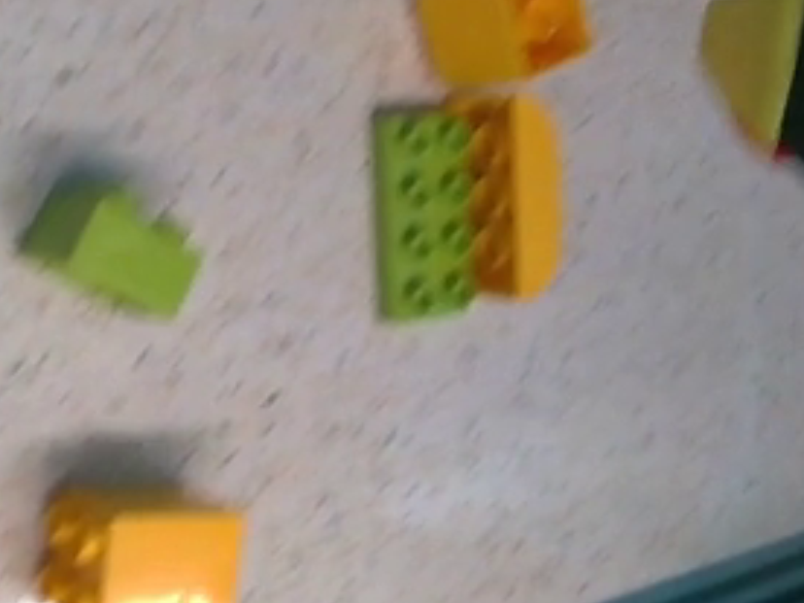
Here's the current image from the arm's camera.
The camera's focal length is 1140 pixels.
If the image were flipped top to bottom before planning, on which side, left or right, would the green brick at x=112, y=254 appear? left
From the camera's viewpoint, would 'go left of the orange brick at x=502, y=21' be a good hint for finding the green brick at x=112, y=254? yes
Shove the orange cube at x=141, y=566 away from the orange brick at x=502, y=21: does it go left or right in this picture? left
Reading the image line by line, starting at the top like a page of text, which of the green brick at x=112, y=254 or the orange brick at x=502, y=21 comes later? the green brick
